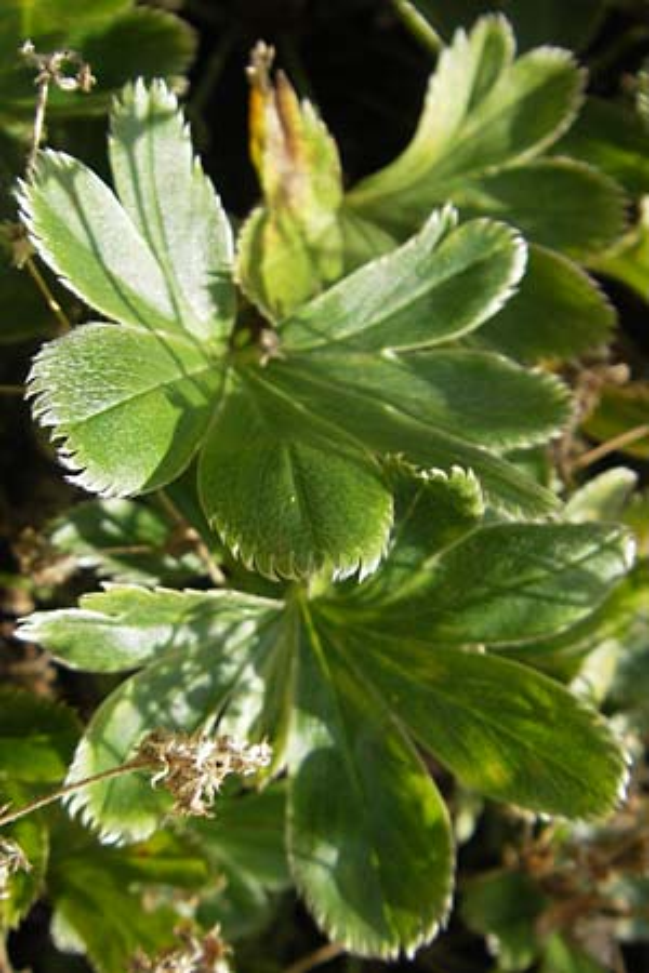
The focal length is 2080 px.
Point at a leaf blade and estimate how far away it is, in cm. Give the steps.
Pixel: (174, 206)
Edges: (130, 85), (221, 342)
Apparent size = √((221 - 130)² + (342 - 85)²) = 273 px
True size ≈ 2.0 cm
Distance = focal length × true size / apparent size = 2080 × 2.0 / 273 = 15.2 cm
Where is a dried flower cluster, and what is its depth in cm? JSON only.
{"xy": [197, 766], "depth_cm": 13.6}
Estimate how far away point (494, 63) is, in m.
0.170
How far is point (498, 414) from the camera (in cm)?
15.5
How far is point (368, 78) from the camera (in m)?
0.200
